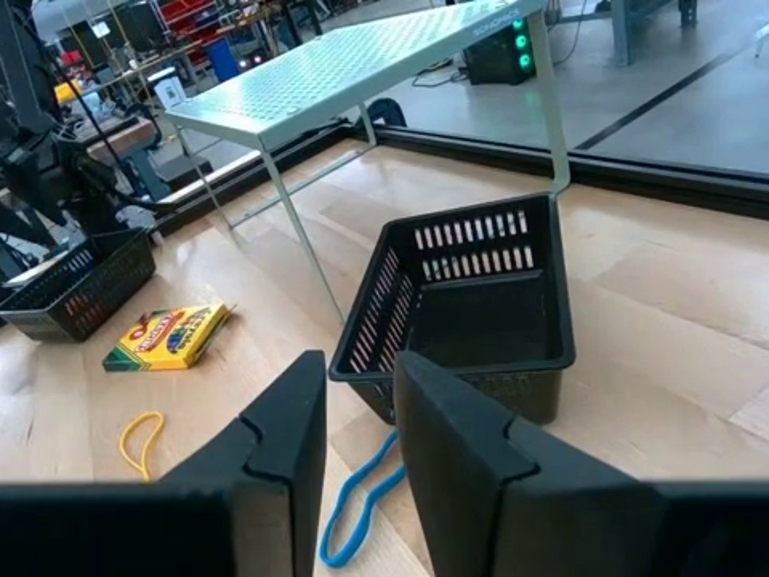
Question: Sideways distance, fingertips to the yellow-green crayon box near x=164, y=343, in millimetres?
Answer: About 141 millimetres left, I think.

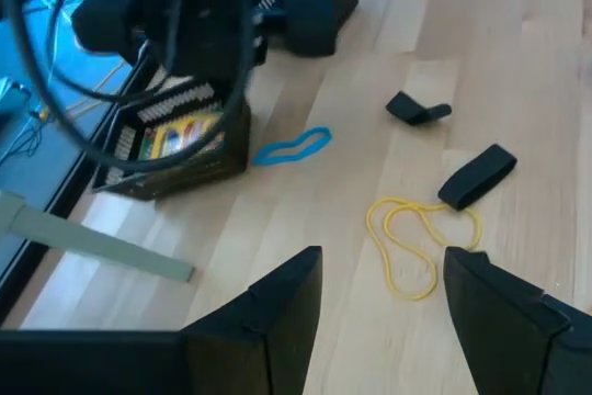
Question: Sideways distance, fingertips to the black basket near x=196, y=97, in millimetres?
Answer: About 170 millimetres left, I think.

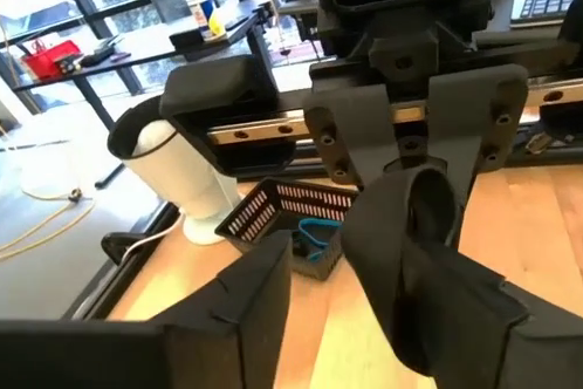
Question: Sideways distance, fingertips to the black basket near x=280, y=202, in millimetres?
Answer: About 55 millimetres left, I think.

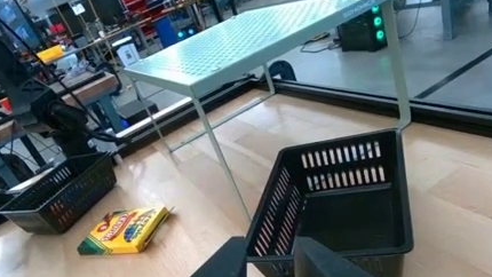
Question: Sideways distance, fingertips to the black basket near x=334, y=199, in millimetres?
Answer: About 81 millimetres right, I think.

